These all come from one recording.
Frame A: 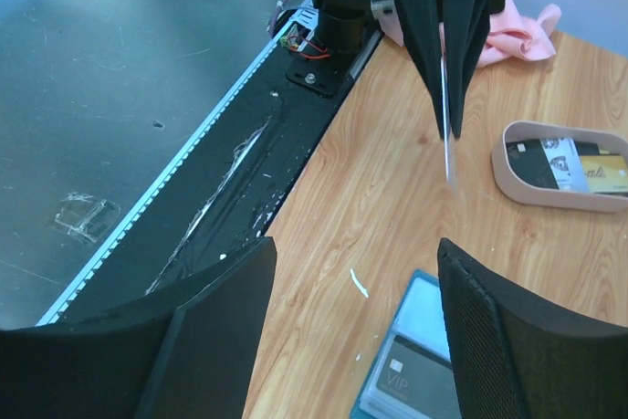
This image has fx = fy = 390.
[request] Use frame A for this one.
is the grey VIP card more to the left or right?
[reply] right
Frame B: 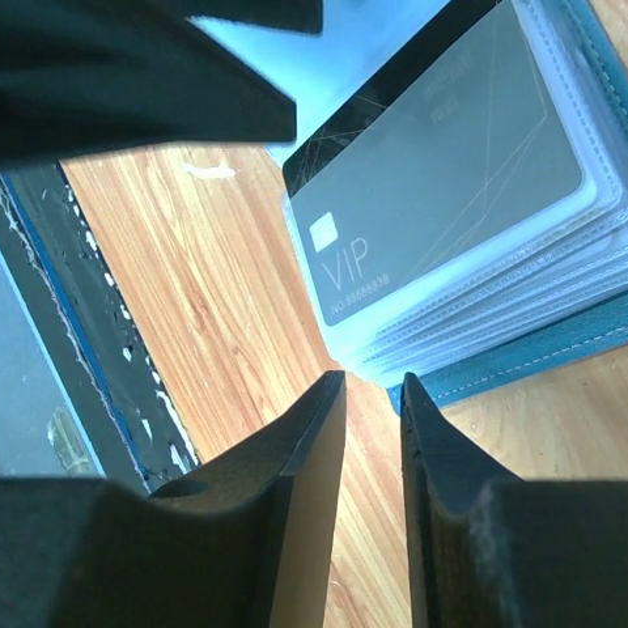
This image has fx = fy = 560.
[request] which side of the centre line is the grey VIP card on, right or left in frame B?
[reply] right
